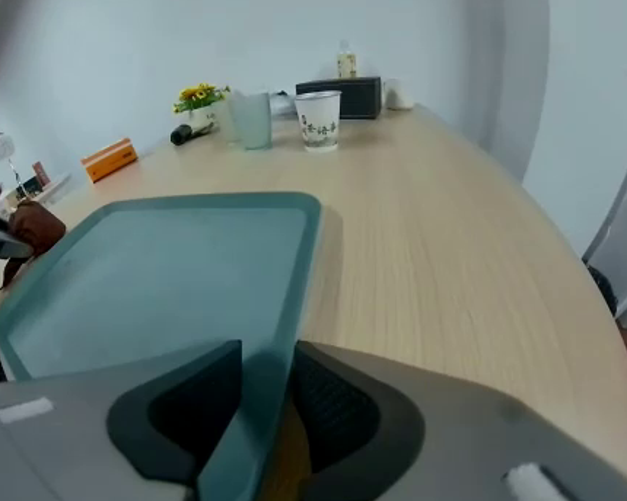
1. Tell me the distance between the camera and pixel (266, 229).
19.3 cm.
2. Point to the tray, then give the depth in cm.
(156, 284), 14.1 cm
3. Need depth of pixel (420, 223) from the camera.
18.8 cm.
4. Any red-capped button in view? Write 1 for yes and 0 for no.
0
